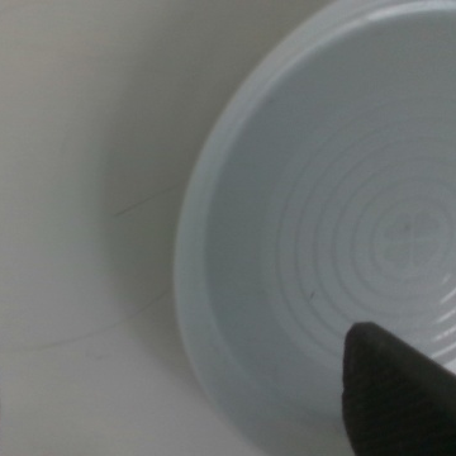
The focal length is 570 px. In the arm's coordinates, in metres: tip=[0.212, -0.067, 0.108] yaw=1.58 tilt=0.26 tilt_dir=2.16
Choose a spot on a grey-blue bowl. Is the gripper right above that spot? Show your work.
Grey-blue bowl: at (383, 217)
Where the gripper would land: (116, 272)
Gap right in the picture ≈ 0.092 m
Gap up in the picture ≈ 0.014 m
Picture right, in the arm's axes = (cos(yaw), sin(yaw)) = (cos(1.58), sin(1.58)) = (-0.009, 1.000)
Picture up, in the arm's axes = (-sin(yaw), cos(yaw)) = (-1.000, -0.009)
Move = gap right * picture right + gap up * picture up = 0.092 * (-0.009, 1.000) + 0.014 * (-1.000, -0.009) = (-0.015, 0.092) m
Goal = tip + move = (0.212, -0.067) + (-0.015, 0.092) = (0.197, 0.025) m
Distance to move = sqrt((-0.015)^2 + 0.092^2) = 0.093 m
Lined up (within 0.02 m)? 0.093 >= 0.02, so no
